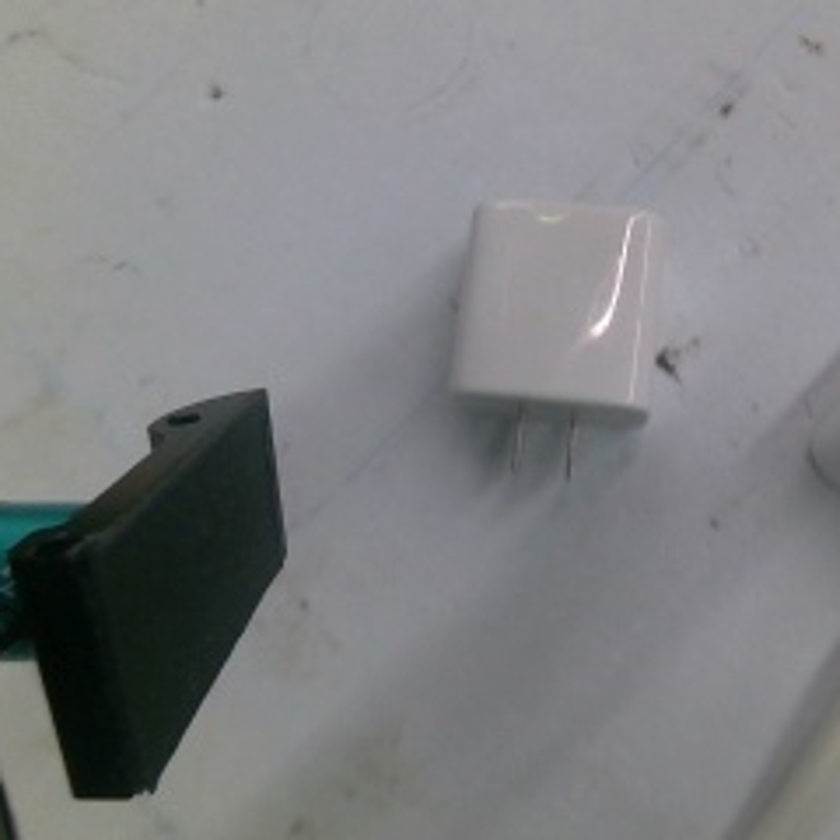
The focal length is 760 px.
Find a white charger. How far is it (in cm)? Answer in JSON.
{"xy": [558, 316], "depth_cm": 16.8}
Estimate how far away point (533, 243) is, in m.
0.17
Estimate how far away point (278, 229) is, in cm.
21.0
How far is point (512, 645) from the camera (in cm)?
18.2
